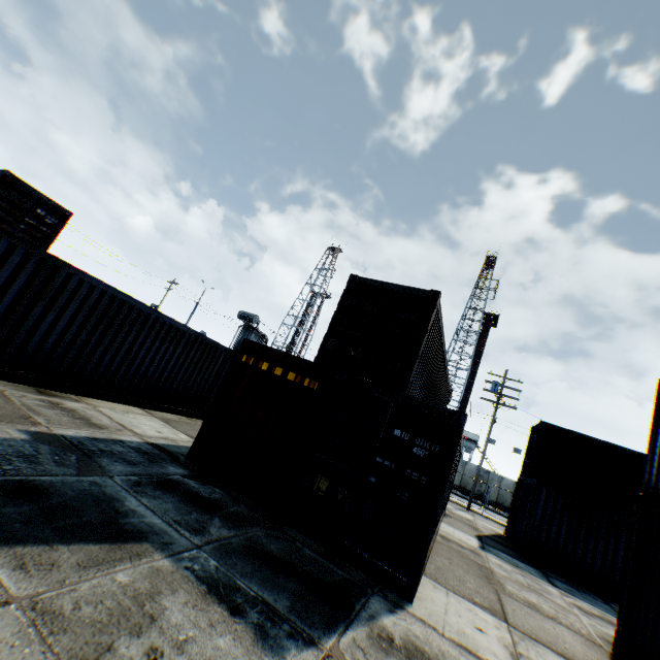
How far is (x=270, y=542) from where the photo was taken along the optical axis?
199 inches

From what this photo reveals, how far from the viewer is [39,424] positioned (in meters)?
5.84

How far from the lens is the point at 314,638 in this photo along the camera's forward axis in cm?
334

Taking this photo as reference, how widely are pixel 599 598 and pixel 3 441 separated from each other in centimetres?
1716

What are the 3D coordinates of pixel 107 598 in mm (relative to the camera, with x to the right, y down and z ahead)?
(-1864, 2253, 2768)

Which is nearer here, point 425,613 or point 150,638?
point 150,638

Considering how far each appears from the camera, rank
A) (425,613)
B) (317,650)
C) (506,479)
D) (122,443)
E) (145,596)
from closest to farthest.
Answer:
(145,596) → (317,650) → (425,613) → (122,443) → (506,479)

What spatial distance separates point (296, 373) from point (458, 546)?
7966 millimetres

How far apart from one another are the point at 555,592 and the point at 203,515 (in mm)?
10680

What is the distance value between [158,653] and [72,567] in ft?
3.78

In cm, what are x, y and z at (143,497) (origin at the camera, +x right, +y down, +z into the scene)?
(-270, 243, 478)

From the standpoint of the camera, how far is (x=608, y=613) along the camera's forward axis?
9.79 metres

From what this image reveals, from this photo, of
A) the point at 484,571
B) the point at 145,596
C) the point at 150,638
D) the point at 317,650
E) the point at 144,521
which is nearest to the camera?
the point at 150,638

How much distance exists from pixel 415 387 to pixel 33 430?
319 inches

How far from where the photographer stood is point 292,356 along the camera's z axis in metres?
7.46

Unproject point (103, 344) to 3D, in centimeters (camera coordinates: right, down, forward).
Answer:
(-630, 42, 918)

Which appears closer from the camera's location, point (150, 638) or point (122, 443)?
point (150, 638)

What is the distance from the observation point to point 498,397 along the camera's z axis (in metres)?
23.1

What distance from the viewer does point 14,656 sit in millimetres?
2047

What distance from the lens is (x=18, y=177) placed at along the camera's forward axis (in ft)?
43.9

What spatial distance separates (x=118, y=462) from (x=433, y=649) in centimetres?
540

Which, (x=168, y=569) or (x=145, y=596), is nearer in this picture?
(x=145, y=596)

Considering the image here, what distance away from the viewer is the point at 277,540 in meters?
5.23
